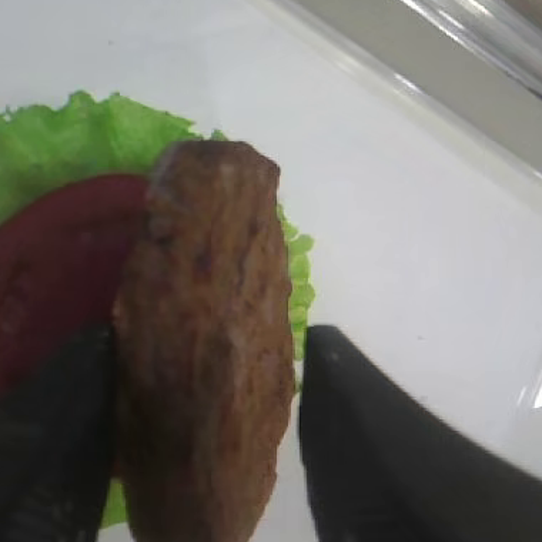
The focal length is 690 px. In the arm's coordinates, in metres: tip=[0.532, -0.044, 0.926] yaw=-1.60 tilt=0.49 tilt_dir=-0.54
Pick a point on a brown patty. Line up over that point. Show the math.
Brown patty: pixel (203, 377)
Spot straight below the gripper: (212, 376)
Error right in the image ≈ -0.004 m
Error up in the image ≈ 0.002 m
Image right, in the arm's axes = (cos(yaw), sin(yaw)) = (cos(-1.60), sin(-1.60)) = (-0.029, -1.000)
Image up, in the arm's axes = (-sin(yaw), cos(yaw)) = (1.000, -0.029)
Move = error right · image right + error up · image up = -0.004 · (-0.029, -1.000) + 0.002 · (1.000, -0.029) = (0.002, 0.004) m
Goal = tip + move = (0.532, -0.044) + (0.002, 0.004) = (0.534, -0.040) m
Distance to move = √(0.002² + 0.004²) = 0.004 m
Lined up before moving (within 0.02 m)? 0.004 < 0.02, so yes
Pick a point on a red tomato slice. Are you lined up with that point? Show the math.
Red tomato slice: pixel (32, 293)
Spot straight below the gripper: (212, 376)
Error right in the image ≈ -0.030 m
Error up in the image ≈ 0.012 m
Image right, in the arm's axes = (cos(yaw), sin(yaw)) = (cos(-1.60), sin(-1.60)) = (-0.029, -1.000)
Image up, in the arm's axes = (-sin(yaw), cos(yaw)) = (1.000, -0.029)
Move = error right · image right + error up · image up = -0.030 · (-0.029, -1.000) + 0.012 · (1.000, -0.029) = (0.013, 0.030) m
Goal = tip + move = (0.532, -0.044) + (0.013, 0.030) = (0.545, -0.014) m
Distance to move = √(0.013² + 0.030²) = 0.033 m
Lined up (within 0.02 m)? 0.033 ≥ 0.02, so no
